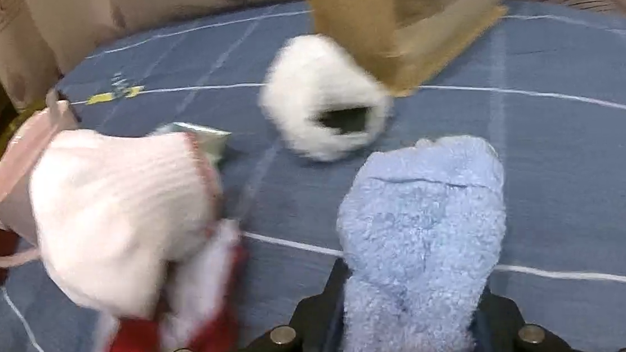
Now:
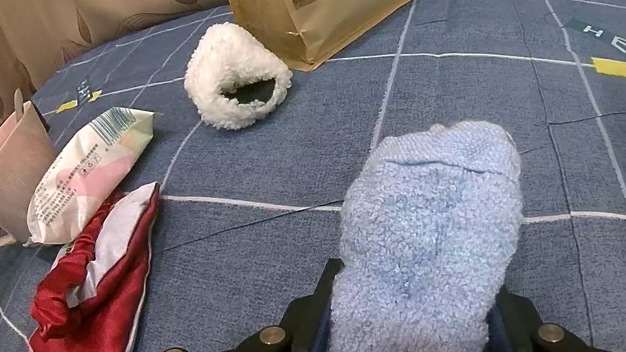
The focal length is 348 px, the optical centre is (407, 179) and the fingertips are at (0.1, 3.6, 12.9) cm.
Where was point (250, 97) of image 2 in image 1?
[343, 125]
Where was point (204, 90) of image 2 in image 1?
[297, 117]
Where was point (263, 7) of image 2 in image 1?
[354, 20]
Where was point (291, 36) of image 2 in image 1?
[384, 57]
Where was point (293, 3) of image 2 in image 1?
[396, 22]
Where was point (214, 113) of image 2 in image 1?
[309, 143]
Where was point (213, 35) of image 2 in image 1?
[302, 50]
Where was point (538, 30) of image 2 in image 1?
out of view
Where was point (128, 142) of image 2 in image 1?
[196, 164]
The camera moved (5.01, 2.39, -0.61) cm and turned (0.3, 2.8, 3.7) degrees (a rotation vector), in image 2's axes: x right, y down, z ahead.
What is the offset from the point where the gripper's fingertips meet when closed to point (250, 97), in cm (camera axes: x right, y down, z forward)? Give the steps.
Match in image 1: (343, 125)
Lens distortion: too large to triangulate
Depth ≈ 18.6 cm
Right of the camera ≈ -9.3 cm
Down from the camera ≈ -4.8 cm
From the fingertips = (right, down, depth) - fingertips = (-9.3, -4.8, 18.6) - (0.1, 3.6, 12.9) = (-9.4, -8.4, 5.7) cm
Between the fingers? no
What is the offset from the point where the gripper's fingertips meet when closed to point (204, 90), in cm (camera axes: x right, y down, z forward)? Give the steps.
Match in image 1: (297, 117)
Lens distortion: too large to triangulate
Depth ≈ 16.8 cm
Right of the camera ≈ -11.5 cm
Down from the camera ≈ -5.0 cm
From the fingertips = (right, down, depth) - fingertips = (-11.5, -5.0, 16.8) - (0.1, 3.6, 12.9) = (-11.6, -8.6, 3.9) cm
Between the fingers? no
